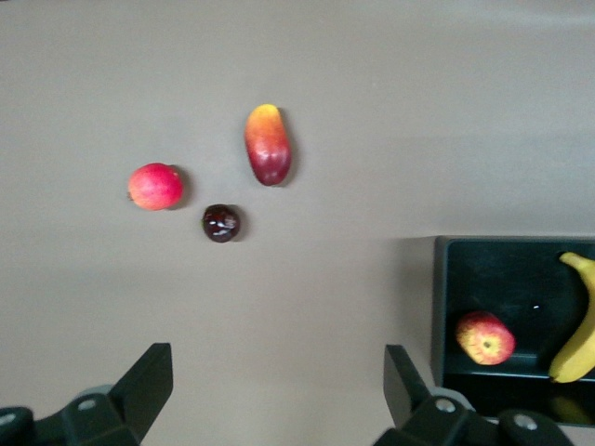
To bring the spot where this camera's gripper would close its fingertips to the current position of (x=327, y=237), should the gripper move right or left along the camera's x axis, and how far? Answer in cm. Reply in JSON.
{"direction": "right", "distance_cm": 5.4}

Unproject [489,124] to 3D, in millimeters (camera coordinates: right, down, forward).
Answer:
(279, -152, 527)

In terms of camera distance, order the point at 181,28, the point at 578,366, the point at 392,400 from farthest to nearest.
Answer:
the point at 181,28 > the point at 578,366 > the point at 392,400

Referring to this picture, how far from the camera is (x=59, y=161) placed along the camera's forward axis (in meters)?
0.639

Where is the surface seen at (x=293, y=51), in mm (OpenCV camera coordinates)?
(-11, -273, 559)

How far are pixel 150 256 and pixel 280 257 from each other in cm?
23.5

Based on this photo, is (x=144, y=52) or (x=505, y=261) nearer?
(x=505, y=261)

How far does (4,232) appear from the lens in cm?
67.1

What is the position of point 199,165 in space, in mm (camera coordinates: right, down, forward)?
(-169, -102, 602)

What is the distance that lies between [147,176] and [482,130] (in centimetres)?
50.7

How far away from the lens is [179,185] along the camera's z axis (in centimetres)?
58.1

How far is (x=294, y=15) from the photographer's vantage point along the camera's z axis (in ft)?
1.814

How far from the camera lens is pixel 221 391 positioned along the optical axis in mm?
641

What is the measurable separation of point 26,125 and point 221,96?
370mm

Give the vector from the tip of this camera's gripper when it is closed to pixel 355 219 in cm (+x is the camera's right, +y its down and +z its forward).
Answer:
(9.8, -7.4, 40.7)

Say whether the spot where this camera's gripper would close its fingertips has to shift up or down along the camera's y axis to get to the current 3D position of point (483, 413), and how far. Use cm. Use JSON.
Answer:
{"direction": "down", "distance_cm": 19.4}

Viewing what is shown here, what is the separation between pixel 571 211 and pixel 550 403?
27.6 centimetres

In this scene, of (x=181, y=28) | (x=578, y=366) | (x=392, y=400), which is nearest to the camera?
(x=392, y=400)

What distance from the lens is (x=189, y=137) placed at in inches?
23.58

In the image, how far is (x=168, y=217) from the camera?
2.035 ft

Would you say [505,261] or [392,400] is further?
[505,261]

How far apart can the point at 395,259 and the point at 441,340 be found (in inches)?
5.43

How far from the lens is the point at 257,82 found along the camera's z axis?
57.2cm

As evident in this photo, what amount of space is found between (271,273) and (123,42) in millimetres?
461

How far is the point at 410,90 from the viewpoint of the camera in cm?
53.9

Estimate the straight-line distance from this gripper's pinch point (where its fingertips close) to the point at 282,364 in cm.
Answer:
48.6
